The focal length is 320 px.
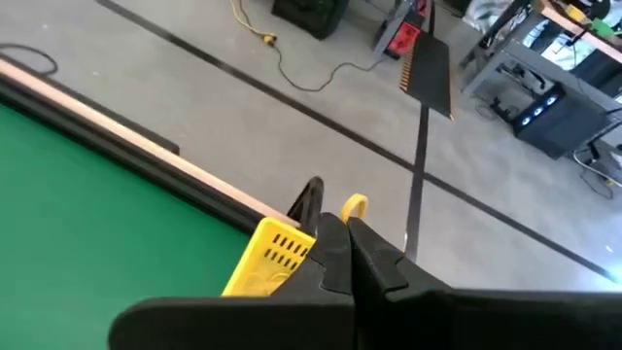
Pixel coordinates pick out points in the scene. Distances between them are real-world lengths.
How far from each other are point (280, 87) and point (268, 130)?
1.301ft

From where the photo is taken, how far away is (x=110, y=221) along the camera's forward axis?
0.274 m

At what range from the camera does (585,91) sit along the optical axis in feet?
8.269

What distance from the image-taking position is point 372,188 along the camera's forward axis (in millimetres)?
1686

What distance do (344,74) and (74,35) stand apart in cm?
158.1

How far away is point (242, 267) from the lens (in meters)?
0.240

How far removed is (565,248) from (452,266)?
3.466ft

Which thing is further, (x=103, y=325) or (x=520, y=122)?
(x=520, y=122)

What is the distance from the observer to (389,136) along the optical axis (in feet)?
6.637

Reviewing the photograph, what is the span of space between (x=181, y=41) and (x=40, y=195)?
6.027 ft

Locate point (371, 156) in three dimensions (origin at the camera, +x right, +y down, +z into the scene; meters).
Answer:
(0.330, -0.122, 1.836)

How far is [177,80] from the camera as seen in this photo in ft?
5.323

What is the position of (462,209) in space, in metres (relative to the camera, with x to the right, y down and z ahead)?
(0.871, 0.192, 1.859)

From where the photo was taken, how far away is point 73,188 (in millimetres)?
278

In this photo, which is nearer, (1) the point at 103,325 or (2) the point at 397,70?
(1) the point at 103,325

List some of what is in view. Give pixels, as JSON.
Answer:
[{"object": "yellow rubber band", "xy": [355, 203]}, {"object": "yellow basket", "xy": [267, 258]}]

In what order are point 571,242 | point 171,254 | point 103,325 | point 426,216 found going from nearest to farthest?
point 103,325 → point 171,254 → point 426,216 → point 571,242

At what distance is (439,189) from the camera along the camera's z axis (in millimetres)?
1898
